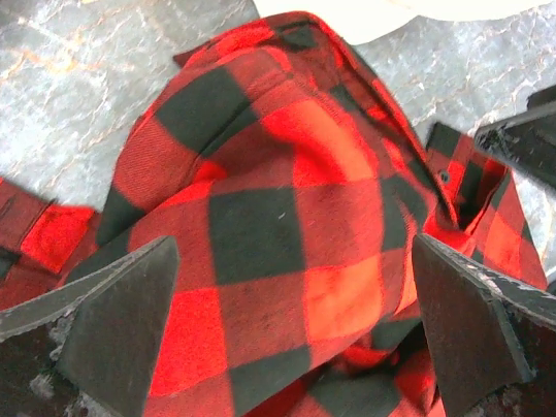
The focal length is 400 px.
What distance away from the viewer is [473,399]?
0.10 metres

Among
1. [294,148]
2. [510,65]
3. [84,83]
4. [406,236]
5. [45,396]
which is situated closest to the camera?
[45,396]

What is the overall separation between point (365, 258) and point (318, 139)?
5.9 cm

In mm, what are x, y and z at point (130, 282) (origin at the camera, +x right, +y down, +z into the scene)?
(-39, 20, 110)

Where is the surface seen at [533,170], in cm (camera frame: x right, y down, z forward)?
(13.8, -2.0, 20.8)

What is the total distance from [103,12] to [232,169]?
17.3 cm

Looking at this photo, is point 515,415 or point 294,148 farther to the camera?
point 294,148

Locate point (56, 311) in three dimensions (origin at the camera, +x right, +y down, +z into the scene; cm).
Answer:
(-4.6, 2.1, 8.7)

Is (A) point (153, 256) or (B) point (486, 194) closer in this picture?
(A) point (153, 256)

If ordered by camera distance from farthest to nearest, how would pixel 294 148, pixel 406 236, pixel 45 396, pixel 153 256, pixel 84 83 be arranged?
pixel 84 83
pixel 406 236
pixel 294 148
pixel 153 256
pixel 45 396

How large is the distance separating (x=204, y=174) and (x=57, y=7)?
6.88 inches

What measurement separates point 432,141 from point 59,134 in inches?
11.07

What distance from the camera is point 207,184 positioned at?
18.8cm

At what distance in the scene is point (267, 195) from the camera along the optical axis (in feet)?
0.58

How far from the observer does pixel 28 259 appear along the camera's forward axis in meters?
0.24

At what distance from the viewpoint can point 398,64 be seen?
33.4cm

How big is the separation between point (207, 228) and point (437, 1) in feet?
0.52

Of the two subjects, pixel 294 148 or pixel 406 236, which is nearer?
pixel 294 148

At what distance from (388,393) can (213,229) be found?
11.6 centimetres

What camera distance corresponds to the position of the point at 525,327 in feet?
0.24

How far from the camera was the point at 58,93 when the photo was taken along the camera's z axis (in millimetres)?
263

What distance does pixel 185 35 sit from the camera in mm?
287

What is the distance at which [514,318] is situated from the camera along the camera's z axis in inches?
3.06
